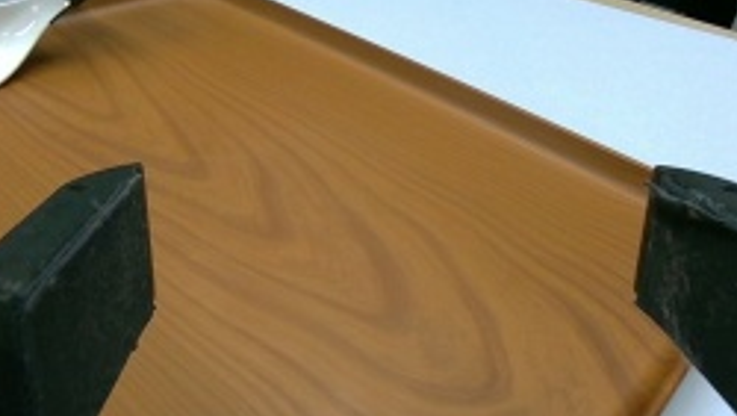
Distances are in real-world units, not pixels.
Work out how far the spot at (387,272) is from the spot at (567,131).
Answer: Around 123 mm.
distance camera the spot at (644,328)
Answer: Around 218 mm.
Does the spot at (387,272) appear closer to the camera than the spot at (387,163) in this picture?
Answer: Yep.
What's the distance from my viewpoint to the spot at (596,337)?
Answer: Around 213 mm.
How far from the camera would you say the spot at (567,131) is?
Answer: Around 297 mm.
